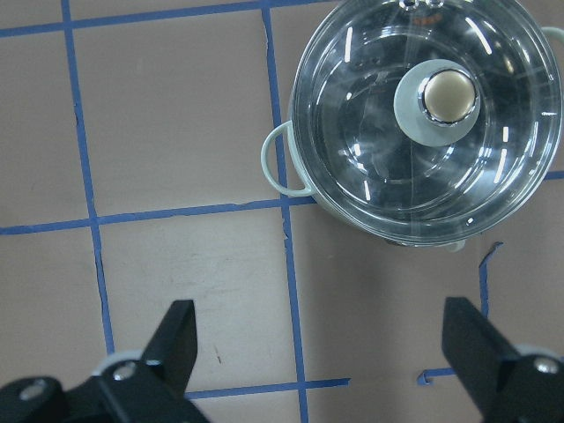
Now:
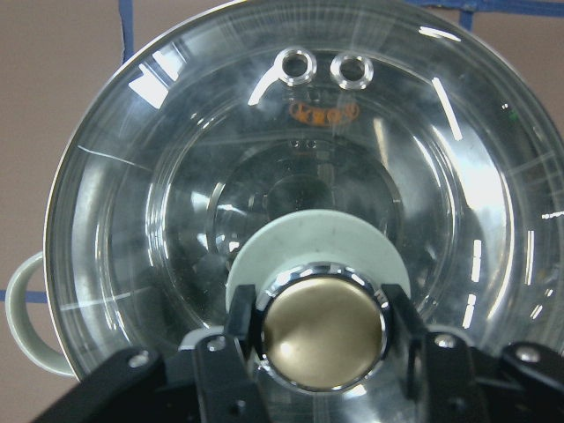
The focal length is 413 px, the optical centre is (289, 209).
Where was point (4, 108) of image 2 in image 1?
[198, 89]
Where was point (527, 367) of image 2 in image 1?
on the gripper
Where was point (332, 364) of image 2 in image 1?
[456, 104]
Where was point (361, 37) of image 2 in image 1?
out of view
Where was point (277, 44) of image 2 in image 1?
out of view
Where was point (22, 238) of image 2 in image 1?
[212, 171]
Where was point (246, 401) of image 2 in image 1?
on the gripper
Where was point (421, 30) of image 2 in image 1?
out of view
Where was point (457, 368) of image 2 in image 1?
on the gripper
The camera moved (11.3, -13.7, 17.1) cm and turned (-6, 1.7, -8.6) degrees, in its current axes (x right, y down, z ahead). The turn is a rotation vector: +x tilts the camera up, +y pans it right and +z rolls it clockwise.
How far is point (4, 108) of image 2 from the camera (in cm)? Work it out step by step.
In image 1: (198, 89)
Lens distortion: small
Corrected for the turn = (198, 89) rotated by (6, -1.7, 8.6) degrees = (205, 26)
Shift in x = 205 − 4 = 201 px
Pixels from centre = 205 − 289 = -84 px
Depth = (focal length × move right − pixels from centre × move ahead) / shift = (413 × 11.3 − (-84) × 17.1) / 201 = (4666.9 − (-1436.4)) / 201 = 6103.3 / 201 = 30.4 cm
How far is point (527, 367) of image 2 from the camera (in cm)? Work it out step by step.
In image 1: it moves with the camera, so can't triangulate
Estimated depth ≈ 10.0 cm
